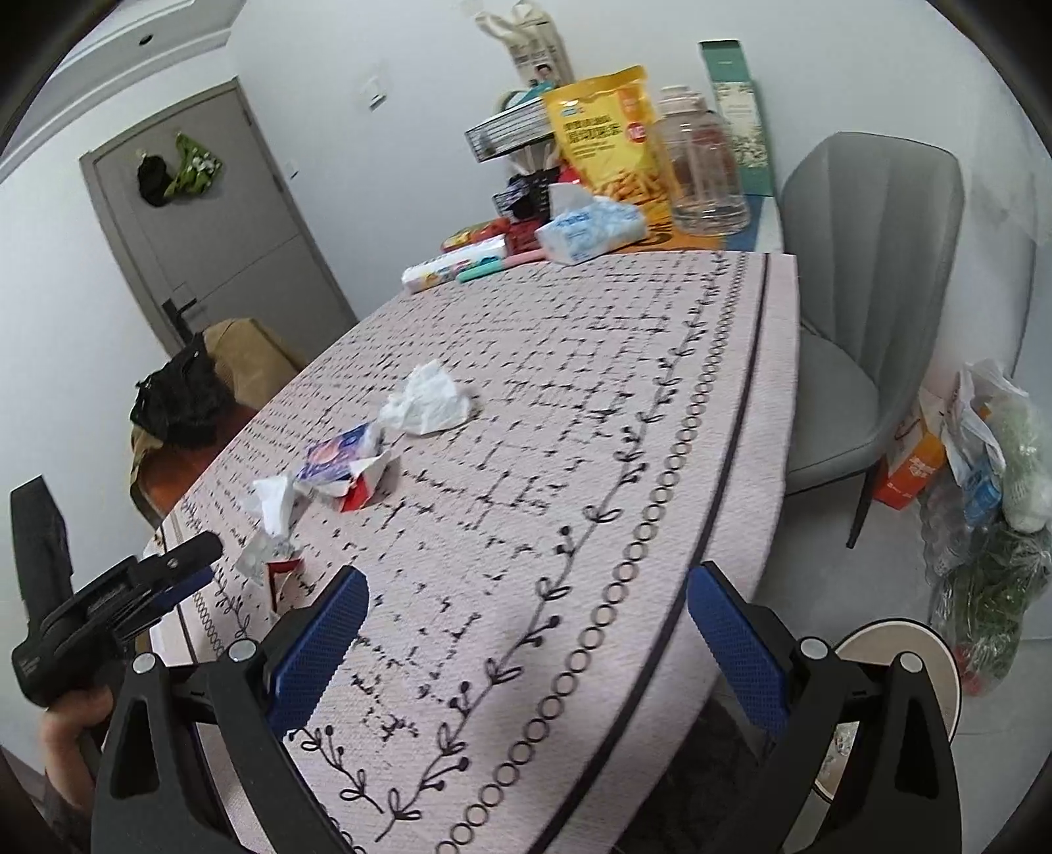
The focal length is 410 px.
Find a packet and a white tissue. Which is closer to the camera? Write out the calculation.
Packet: at (604, 119), depth ≈ 50.4 cm
White tissue: at (432, 404), depth ≈ 30.1 cm
Compare the depths: 30.1 < 50.4
Answer: white tissue
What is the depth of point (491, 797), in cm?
11.8
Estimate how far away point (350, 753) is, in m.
0.145
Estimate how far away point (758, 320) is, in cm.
29.0
